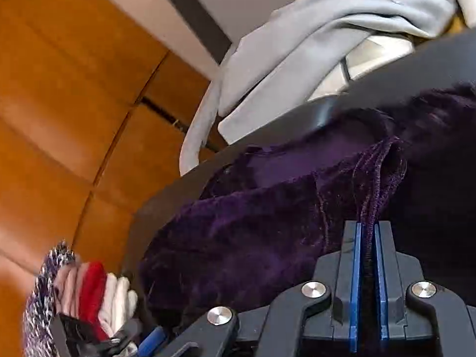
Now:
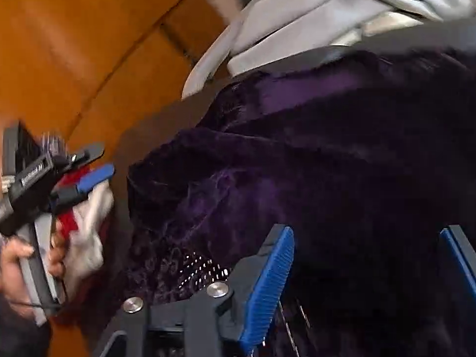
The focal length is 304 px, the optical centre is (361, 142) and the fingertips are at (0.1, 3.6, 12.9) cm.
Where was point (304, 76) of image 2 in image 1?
[299, 147]
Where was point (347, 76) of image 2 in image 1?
[346, 144]
